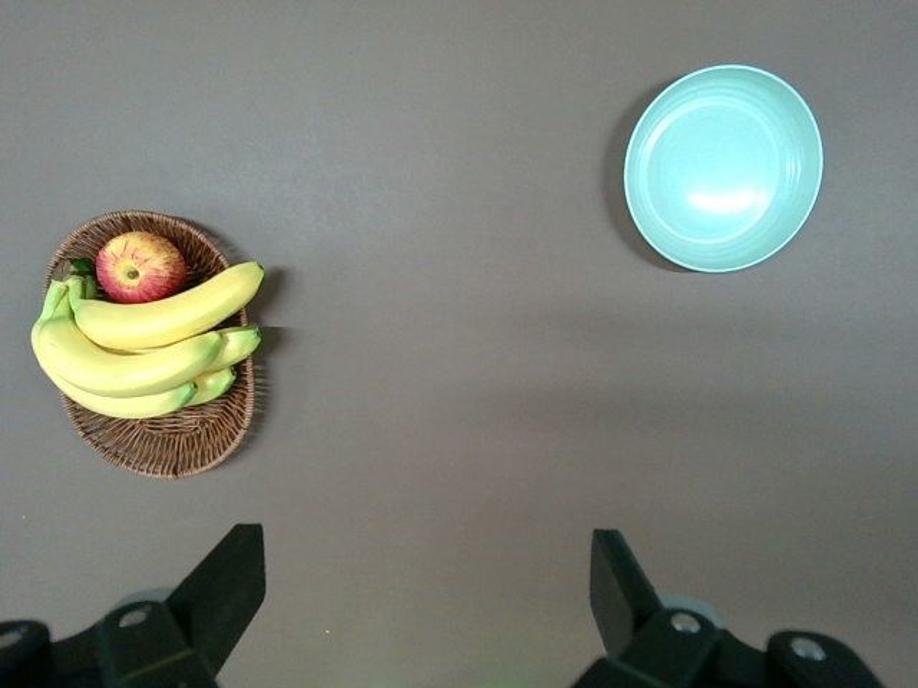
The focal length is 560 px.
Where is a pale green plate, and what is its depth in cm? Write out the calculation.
Position in the image: (722, 168)
Opposite edges: (723, 66), (723, 273)
Apparent size = 273 - 66 = 207 px
Physical size ≈ 19.9 cm
Distance from the camera = focal length · physical size / apparent size = 560 · 19.9 / 207 = 53.8 cm
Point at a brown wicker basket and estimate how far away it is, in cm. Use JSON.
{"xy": [171, 439], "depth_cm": 60.3}
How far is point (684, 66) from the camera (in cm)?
55.2
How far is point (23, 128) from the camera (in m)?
0.554
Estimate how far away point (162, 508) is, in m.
0.631
